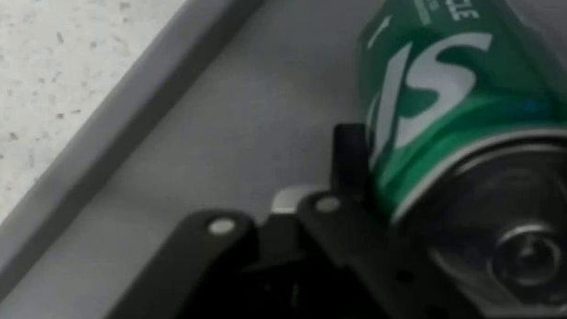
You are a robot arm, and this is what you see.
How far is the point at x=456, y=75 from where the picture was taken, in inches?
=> 6 in.
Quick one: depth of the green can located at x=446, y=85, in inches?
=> 6 in.
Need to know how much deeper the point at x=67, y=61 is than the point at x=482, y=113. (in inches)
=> 5 in.
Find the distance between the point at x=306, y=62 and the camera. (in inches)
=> 9 in.
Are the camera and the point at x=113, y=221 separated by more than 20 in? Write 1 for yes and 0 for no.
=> 0
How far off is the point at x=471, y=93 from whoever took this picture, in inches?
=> 5 in.
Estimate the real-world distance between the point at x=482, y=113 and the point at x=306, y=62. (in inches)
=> 4 in.
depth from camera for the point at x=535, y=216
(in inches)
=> 5 in.
